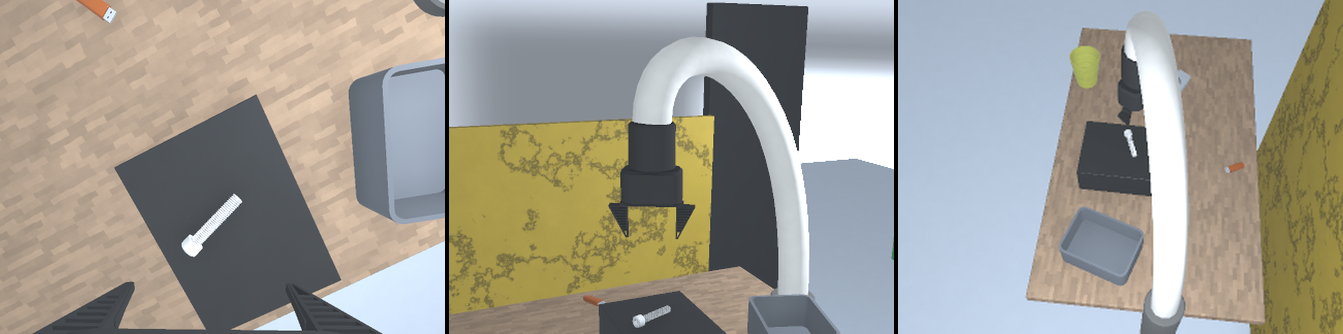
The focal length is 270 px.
Tell me how far it is between the bin at (418, 139) and the bolt at (210, 225). Roughly is fine. Reply in plain English.
roughly 29 cm
Please report the distance between the lens and the plug at (94, 3). Roughly is fine. Reply in plain English.
I'd say 30 cm.
depth from camera for the bin at (418, 139)
Roughly is fine. Reply in plain English.
36 cm or so.
What's the distance to the box at (249, 236) from the camera position? Roughly is fine. Reply in plain English.
Estimated at 28 cm.
So how far away from us is the bolt at (210, 225) in this picture? Roughly is fine. Reply in plain English.
26 cm.
Distance of pixel (116, 16) from the lens? Roughly is fine. Reply in plain English.
32 cm, roughly.
What's the camera depth reading for pixel (423, 216)? Roughly is fine. Reply in plain English.
30 cm, roughly.
Tell me the distance from the camera to pixel (56, 310). Roughly is fine. Reply in plain English.
It's about 36 cm away.
